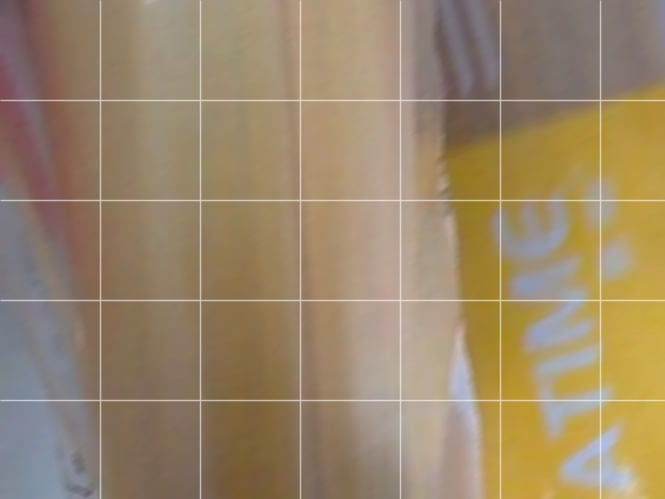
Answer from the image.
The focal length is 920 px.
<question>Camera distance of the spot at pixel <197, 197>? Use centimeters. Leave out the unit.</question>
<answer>5.2</answer>
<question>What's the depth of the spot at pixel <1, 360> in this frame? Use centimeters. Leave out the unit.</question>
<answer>19.7</answer>
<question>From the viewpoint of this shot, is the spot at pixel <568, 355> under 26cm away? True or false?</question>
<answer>true</answer>
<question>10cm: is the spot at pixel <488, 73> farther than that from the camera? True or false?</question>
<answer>true</answer>
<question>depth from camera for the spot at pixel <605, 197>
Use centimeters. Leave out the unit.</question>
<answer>20.9</answer>
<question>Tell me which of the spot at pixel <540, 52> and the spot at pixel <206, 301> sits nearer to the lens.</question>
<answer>spot at pixel <206, 301></answer>
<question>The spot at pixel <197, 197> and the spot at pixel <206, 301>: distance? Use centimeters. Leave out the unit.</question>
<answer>0.6</answer>
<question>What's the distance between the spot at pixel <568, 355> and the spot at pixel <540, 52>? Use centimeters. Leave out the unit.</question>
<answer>6.7</answer>
